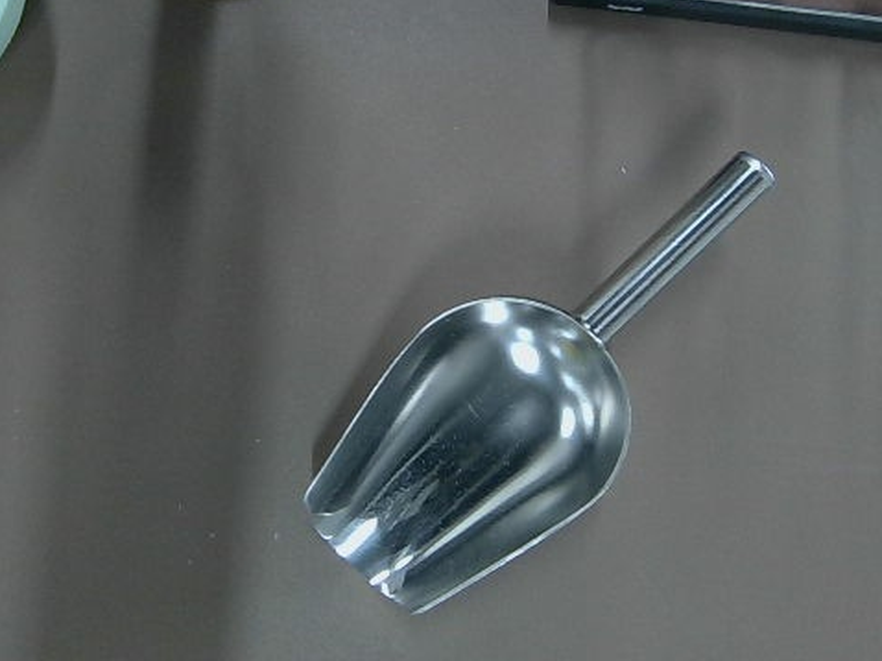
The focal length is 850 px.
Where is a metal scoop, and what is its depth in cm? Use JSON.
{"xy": [486, 449], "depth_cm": 36.0}
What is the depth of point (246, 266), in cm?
38.0
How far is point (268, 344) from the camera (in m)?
0.379
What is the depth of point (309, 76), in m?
0.385
